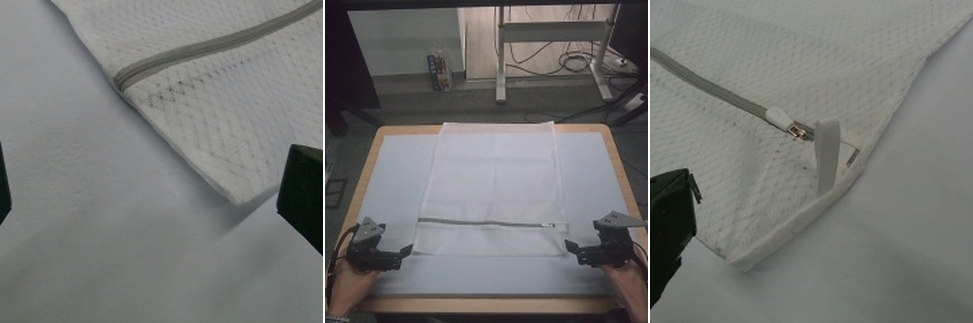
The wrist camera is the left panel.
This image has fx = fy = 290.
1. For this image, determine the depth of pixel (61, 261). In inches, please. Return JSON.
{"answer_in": 4.5}
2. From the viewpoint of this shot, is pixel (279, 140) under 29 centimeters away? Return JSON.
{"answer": true}
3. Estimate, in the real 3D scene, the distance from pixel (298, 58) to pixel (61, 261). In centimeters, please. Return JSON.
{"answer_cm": 18.5}
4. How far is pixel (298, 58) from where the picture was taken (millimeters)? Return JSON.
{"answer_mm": 197}
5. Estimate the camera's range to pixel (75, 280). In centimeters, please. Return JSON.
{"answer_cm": 11.2}
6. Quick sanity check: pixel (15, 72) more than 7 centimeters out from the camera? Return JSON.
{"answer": true}
